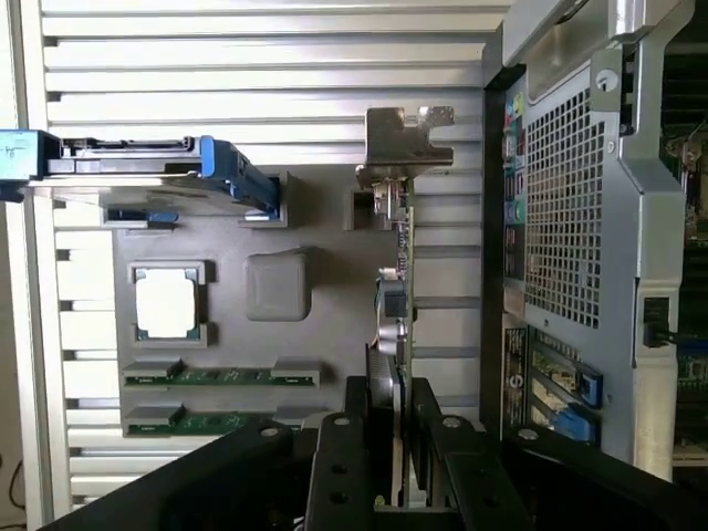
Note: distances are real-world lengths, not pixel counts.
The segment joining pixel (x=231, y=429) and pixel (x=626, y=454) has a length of 25.1 cm.
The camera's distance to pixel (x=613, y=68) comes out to 17.3 cm.
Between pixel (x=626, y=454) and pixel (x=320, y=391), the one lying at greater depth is pixel (x=320, y=391).
